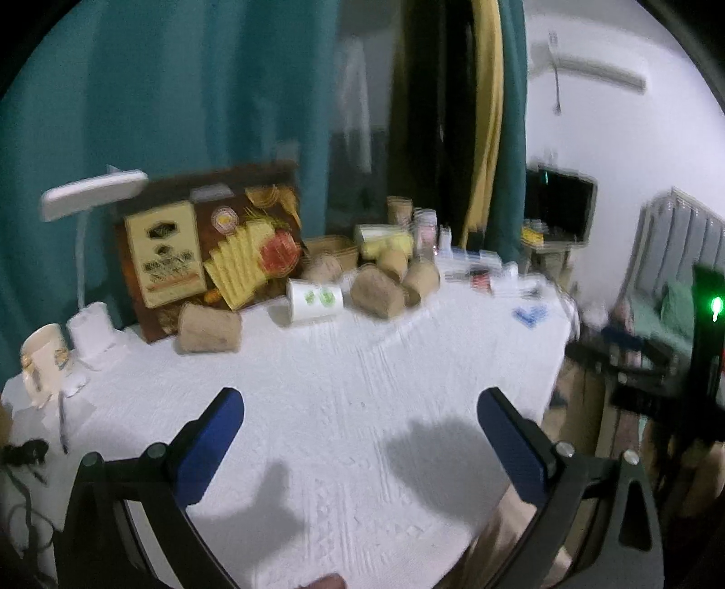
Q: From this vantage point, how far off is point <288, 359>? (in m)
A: about 0.382 m
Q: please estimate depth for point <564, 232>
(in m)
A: about 1.443 m
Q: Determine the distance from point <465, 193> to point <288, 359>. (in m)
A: about 1.050 m
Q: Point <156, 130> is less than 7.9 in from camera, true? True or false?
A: false
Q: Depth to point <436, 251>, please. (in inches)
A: about 28.3 in
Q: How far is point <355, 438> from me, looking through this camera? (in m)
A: about 0.273 m
